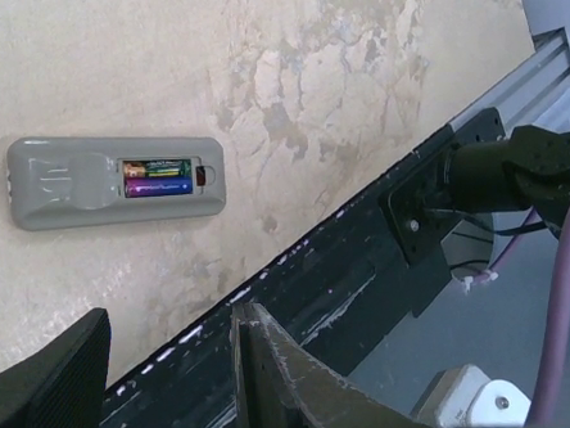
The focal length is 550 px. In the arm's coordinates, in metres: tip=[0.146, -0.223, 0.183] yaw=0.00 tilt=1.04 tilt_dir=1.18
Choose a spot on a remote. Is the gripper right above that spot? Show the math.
Remote: at (118, 180)
Where the gripper would land: (13, 286)
Gap right in the image ≈ 0.049 m
Gap up in the image ≈ 0.059 m
Image right, in the arm's axes = (cos(yaw), sin(yaw)) = (cos(0.00), sin(0.00)) = (1.000, 0.000)
Image up, in the arm's axes = (-sin(yaw), cos(yaw)) = (0.000, 1.000)
Move = gap right × image right + gap up × image up = 0.049 × (1.000, 0.000) + 0.059 × (0.000, 1.000) = (0.049, 0.059) m
Target = tip + move = (0.146, -0.223) + (0.049, 0.059) = (0.195, -0.164) m
Distance to move = √(0.049² + 0.059²) = 0.077 m
Lined up (within 0.02 m)? 0.077 ≥ 0.02, so no
